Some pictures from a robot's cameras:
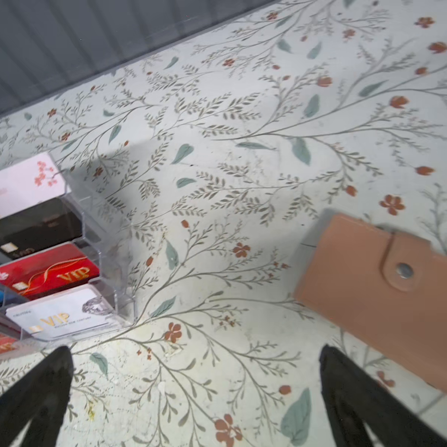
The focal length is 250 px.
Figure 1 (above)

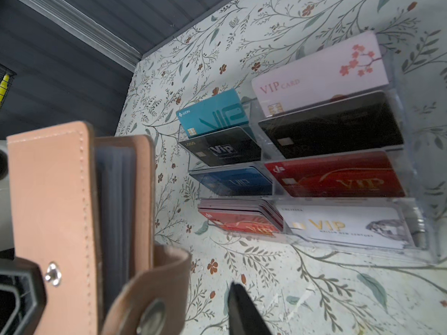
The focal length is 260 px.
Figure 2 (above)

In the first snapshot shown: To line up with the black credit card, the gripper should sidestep left.
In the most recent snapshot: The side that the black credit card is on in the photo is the right.
